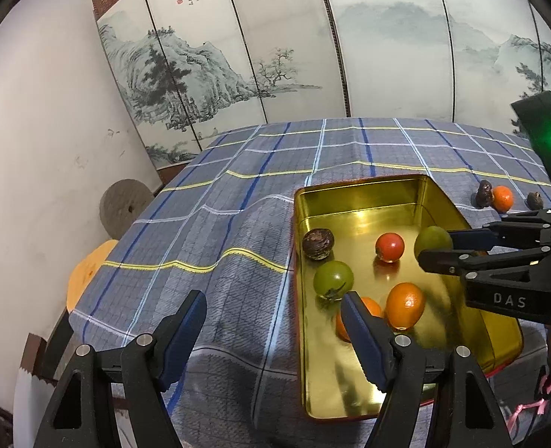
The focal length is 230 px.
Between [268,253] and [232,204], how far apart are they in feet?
0.470

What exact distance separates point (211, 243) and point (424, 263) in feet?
0.833

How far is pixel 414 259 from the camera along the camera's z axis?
8.35 inches

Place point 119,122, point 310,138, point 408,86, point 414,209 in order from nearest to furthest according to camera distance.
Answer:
point 414,209, point 310,138, point 408,86, point 119,122

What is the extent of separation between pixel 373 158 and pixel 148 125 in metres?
1.578

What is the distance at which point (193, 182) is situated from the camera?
0.472 metres

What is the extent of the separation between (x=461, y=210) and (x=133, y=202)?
172.6cm

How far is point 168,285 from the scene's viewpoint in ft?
0.825

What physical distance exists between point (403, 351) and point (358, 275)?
0.514 ft

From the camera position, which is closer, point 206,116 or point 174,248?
point 174,248

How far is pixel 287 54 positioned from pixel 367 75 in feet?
1.217

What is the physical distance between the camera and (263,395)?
0.481ft

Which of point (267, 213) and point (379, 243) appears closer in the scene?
point (379, 243)

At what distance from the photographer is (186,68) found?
103.0 cm

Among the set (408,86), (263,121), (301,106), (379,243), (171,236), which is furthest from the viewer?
(263,121)

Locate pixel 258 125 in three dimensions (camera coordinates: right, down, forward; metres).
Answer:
(-0.053, -0.318, 0.692)

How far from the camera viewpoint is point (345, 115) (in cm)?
88.6

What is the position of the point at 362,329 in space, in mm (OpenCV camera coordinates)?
(37, 44, 84)

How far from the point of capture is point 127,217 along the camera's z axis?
1354mm

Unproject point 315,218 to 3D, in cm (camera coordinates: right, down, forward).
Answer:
(5.1, -0.7, 28.8)

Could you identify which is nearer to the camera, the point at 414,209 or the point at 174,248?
the point at 414,209

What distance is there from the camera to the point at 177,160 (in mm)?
1537

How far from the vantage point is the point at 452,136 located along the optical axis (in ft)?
1.364
